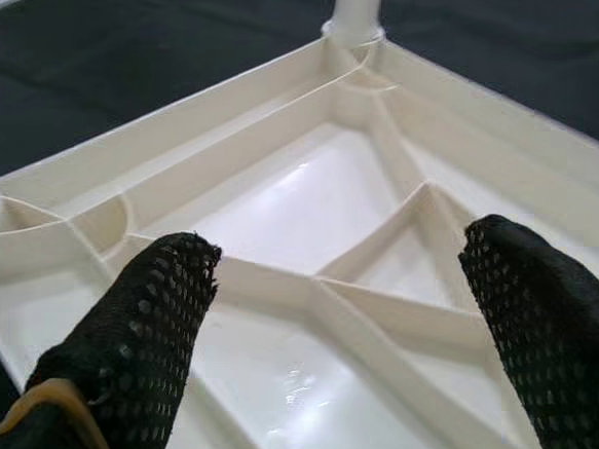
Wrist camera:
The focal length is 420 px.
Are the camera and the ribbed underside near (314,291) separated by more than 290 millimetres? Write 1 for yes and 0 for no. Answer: 0
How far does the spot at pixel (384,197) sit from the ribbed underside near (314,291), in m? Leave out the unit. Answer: 0.092
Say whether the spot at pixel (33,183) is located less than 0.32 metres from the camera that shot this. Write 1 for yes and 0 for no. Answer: 1
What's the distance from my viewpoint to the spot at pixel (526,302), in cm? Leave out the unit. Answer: 7.3
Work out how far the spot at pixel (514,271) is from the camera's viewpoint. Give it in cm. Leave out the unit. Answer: 7.8
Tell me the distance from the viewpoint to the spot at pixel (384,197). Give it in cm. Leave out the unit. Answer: 25.5
